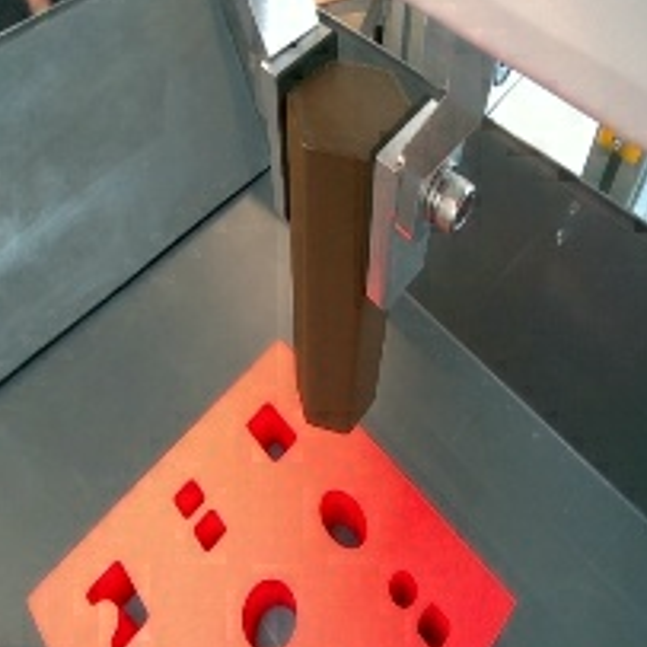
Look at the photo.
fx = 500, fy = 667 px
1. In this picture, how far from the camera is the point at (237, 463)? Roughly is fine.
37 cm
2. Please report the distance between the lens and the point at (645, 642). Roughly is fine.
35 cm
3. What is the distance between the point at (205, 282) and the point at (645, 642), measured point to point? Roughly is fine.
44 cm
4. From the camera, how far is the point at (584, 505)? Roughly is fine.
39 cm
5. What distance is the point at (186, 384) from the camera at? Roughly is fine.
46 cm
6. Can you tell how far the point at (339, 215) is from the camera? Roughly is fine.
13 cm
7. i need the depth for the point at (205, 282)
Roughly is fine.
52 cm
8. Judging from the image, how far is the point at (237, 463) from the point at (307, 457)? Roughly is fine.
5 cm
